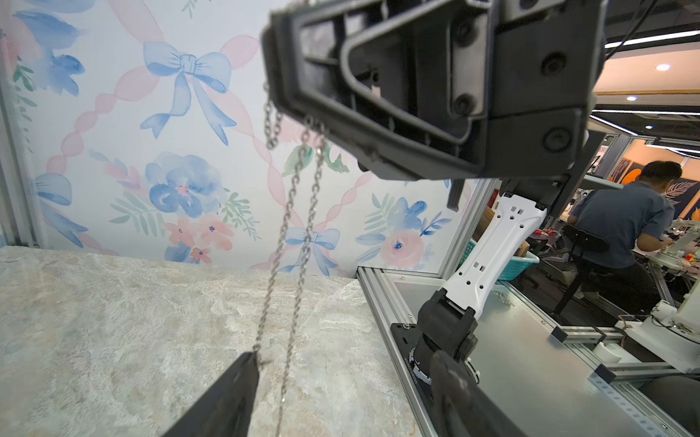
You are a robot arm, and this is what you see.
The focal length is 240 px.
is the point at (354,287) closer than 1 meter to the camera Yes
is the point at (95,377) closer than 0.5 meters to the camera Yes
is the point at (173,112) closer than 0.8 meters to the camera Yes
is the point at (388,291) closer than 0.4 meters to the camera No
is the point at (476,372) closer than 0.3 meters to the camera No
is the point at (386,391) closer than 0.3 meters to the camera No
